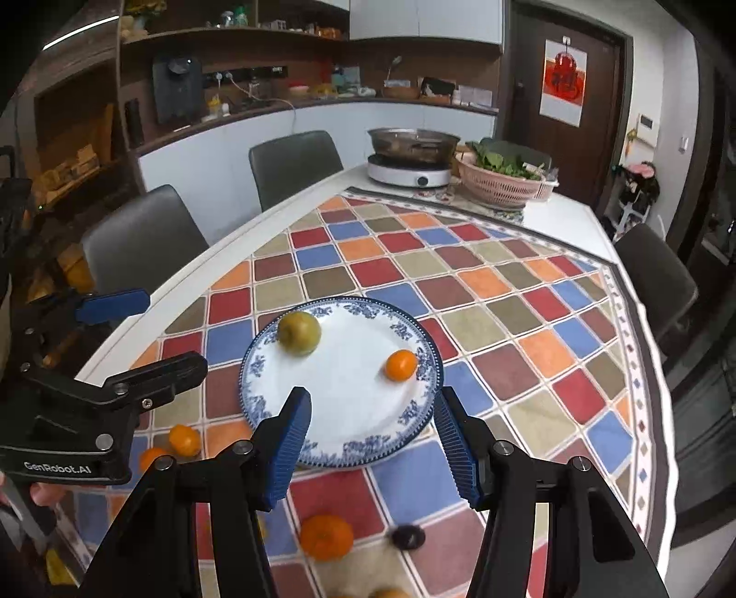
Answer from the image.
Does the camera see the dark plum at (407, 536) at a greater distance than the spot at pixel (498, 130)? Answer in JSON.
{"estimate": false}
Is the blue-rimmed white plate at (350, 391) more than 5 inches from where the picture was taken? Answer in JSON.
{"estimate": true}
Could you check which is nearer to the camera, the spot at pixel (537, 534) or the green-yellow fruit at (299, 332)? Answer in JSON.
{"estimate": "spot at pixel (537, 534)"}
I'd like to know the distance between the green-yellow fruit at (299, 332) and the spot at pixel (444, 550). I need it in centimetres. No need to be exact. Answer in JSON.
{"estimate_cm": 25}
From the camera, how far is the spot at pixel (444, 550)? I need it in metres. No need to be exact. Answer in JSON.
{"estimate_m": 0.17}
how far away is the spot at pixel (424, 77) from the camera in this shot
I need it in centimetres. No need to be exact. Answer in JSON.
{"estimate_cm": 147}
